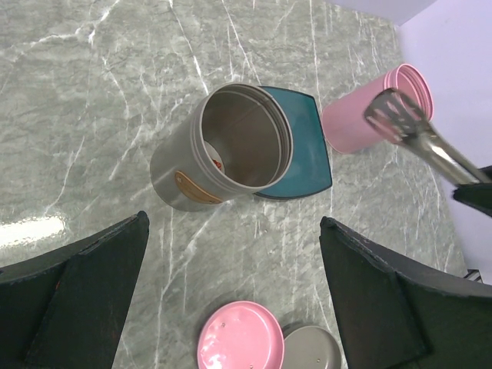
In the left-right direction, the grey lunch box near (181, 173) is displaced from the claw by 6 cm left.
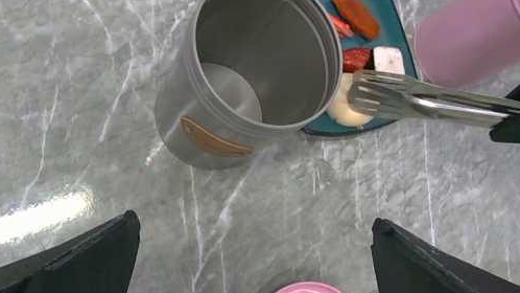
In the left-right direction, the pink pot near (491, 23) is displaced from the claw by 23 cm right.
